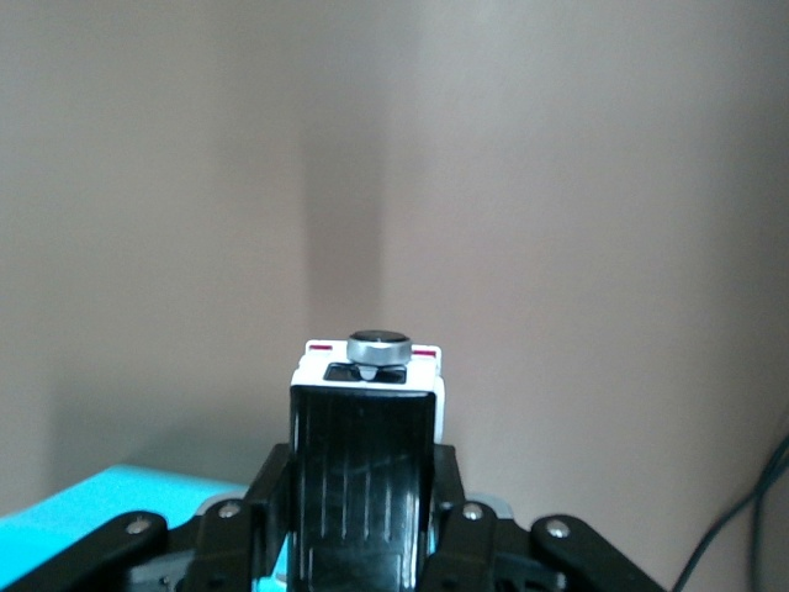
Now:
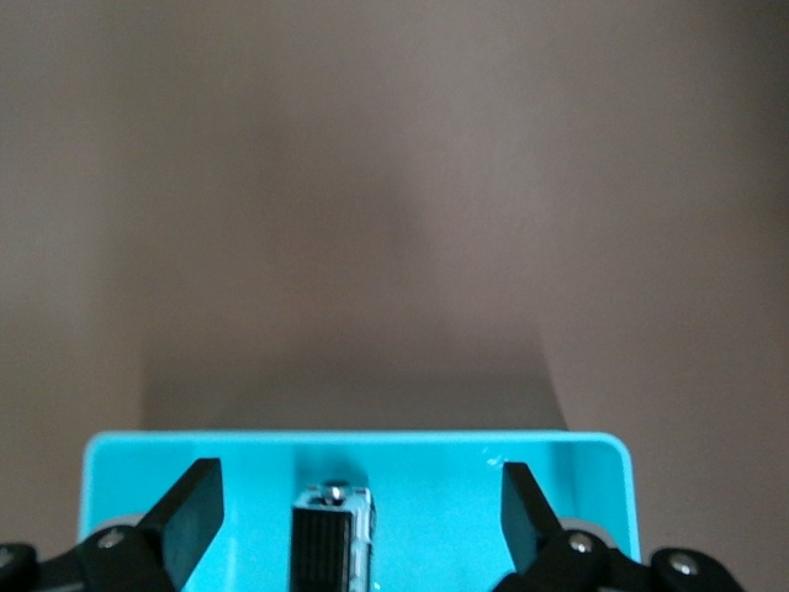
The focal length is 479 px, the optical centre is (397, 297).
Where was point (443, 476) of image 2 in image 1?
hidden
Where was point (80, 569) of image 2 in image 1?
on the gripper
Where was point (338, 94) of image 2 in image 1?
[335, 56]
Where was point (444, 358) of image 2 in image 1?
hidden
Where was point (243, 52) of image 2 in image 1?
out of view
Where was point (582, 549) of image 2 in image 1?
on the gripper
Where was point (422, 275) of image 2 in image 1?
[390, 299]
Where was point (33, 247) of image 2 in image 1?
out of view
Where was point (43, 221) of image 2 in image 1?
out of view
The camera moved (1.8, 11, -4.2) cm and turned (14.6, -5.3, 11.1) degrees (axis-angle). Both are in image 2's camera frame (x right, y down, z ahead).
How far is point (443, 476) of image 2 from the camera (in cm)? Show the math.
In image 1: hidden, so can't triangulate
Depth by eye ≈ 37.0 cm
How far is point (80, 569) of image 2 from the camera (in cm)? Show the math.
In image 1: it moves with the camera, so can't triangulate
Depth by eye ≈ 9.7 cm
